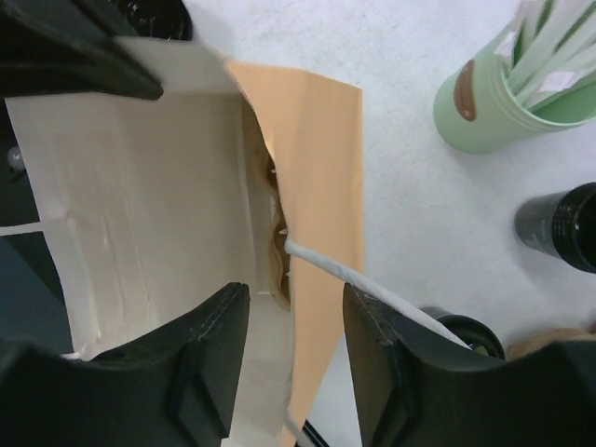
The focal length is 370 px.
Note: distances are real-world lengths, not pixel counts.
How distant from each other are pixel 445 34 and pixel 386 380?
0.47 metres

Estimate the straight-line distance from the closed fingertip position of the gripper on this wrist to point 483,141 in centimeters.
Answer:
32.1

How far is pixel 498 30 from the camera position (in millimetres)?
433

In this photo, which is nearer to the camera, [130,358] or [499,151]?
[130,358]

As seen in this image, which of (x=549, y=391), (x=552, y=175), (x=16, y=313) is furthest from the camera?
(x=16, y=313)

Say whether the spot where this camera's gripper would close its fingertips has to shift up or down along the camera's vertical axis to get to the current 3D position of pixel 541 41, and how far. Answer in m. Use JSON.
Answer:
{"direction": "up", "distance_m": 0.165}

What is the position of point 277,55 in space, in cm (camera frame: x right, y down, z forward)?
(-2.2, -20.3, 44.3)

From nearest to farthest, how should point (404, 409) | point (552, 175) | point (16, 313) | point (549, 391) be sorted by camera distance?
point (549, 391)
point (404, 409)
point (552, 175)
point (16, 313)

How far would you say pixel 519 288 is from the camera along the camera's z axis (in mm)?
448

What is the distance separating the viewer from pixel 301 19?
0.44 meters

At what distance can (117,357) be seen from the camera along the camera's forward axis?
68 millimetres

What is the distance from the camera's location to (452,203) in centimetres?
44.6

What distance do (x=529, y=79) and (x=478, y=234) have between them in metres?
0.19

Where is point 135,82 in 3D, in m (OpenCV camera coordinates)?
(-0.068, -0.059, 0.154)

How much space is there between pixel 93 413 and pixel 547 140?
20.74 inches

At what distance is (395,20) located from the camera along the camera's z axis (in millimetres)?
436

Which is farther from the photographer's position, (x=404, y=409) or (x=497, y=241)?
(x=497, y=241)

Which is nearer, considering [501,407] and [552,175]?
[501,407]

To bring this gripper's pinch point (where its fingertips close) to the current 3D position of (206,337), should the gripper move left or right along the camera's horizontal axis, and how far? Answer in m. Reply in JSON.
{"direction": "left", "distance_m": 0.018}

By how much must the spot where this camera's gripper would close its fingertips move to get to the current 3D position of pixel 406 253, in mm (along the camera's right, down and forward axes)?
(139, 20, 302)

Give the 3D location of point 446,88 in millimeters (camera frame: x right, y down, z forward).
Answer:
(167, -148, 403)

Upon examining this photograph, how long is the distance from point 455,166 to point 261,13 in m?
0.30

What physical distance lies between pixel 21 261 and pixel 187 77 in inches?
17.50

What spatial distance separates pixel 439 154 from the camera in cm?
44.3

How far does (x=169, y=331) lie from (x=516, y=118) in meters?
0.33

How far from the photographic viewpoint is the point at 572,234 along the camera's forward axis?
1.072ft

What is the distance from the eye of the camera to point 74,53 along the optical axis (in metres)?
0.12
